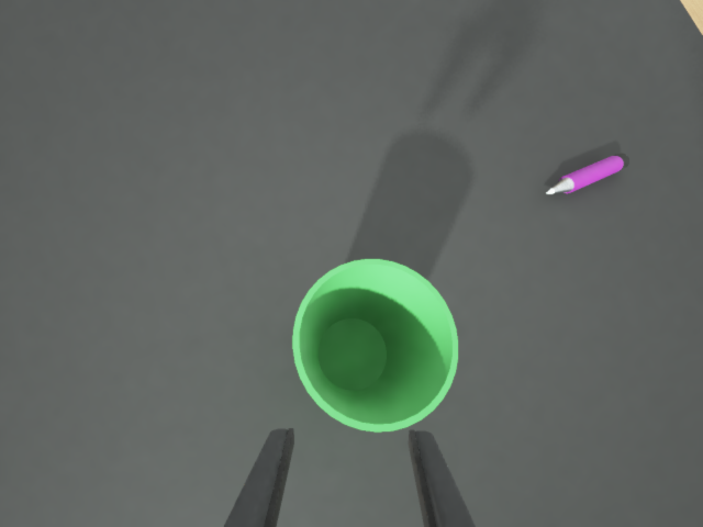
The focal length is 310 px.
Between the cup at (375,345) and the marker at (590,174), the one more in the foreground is the cup.
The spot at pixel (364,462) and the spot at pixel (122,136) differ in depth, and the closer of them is the spot at pixel (364,462).
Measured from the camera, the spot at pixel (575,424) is 9.5 in away.
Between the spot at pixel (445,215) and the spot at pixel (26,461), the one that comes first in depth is the spot at pixel (26,461).
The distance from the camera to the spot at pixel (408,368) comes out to 7.7 in.
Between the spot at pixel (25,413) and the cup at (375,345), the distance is 9.0 in.
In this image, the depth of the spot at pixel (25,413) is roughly 7.7 in.
